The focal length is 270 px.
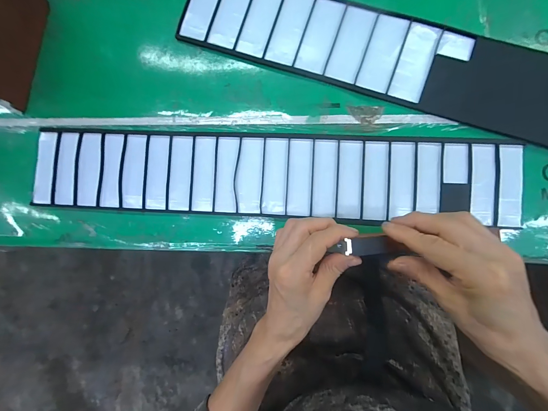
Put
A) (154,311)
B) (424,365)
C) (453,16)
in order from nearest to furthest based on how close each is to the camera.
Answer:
(453,16) < (424,365) < (154,311)

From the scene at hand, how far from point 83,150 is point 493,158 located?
476 millimetres

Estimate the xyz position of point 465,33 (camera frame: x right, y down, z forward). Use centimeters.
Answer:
(21.5, -19.3, 30.4)

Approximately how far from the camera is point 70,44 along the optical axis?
0.349 m

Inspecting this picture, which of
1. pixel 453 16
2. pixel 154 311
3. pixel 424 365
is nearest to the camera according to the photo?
pixel 453 16

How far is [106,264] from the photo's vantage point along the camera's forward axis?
109.3 cm

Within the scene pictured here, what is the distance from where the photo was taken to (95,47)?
1.135 ft

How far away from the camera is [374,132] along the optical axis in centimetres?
30.8

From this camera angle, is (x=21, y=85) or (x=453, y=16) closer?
(x=453, y=16)

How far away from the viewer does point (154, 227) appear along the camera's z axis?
326 mm

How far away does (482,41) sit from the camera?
0.302 metres

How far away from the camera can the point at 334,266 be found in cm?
24.1

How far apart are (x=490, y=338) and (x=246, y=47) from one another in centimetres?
36.2

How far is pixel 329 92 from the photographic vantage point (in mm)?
313

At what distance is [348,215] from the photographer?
30.8 cm

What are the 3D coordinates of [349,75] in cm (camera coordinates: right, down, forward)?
(8.6, -14.9, 31.0)

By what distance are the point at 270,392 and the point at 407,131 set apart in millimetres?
354

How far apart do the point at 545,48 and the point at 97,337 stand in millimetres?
1369

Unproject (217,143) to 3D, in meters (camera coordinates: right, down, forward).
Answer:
(-0.067, -0.074, 0.322)

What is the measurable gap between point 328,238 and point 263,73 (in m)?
0.218

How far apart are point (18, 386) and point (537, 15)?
1.796 meters

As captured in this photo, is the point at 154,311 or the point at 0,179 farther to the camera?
the point at 154,311

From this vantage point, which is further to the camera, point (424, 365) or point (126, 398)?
point (126, 398)
